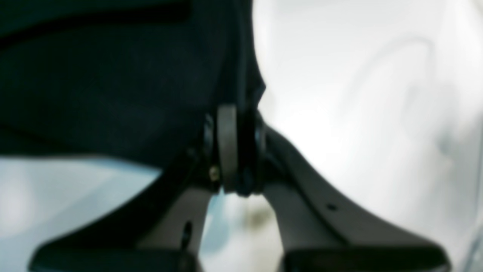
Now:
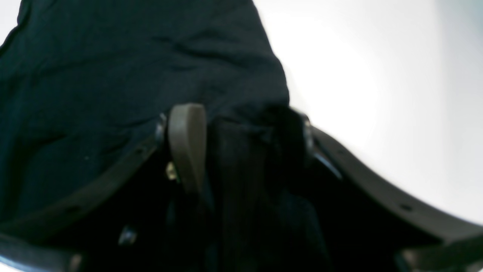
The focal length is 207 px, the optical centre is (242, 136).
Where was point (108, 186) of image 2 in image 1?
on the gripper
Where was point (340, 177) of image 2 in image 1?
on the gripper
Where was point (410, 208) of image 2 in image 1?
on the gripper
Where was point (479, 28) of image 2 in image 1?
out of view
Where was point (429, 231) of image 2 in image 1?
on the gripper
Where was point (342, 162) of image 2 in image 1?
on the gripper
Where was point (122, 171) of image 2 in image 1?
on the gripper
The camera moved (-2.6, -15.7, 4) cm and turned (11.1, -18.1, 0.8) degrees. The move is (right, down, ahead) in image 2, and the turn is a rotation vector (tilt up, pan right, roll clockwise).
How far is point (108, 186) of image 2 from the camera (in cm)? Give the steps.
In image 1: it moves with the camera, so can't triangulate
Depth by eye ≈ 6.2 cm
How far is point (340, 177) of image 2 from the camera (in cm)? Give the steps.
In image 1: it moves with the camera, so can't triangulate
Depth by eye ≈ 6.7 cm
